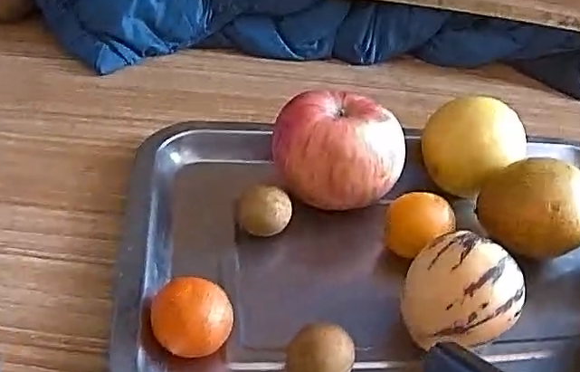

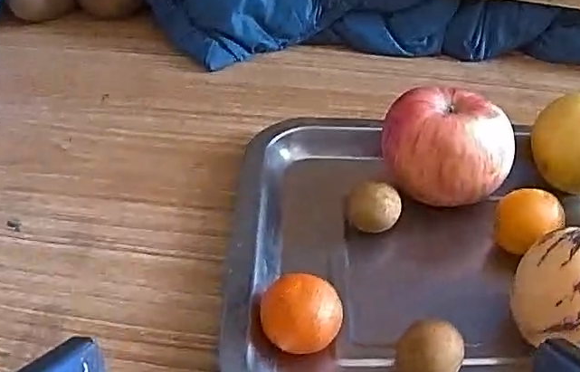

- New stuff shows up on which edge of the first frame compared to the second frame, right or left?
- Right.
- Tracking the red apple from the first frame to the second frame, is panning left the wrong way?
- Yes.
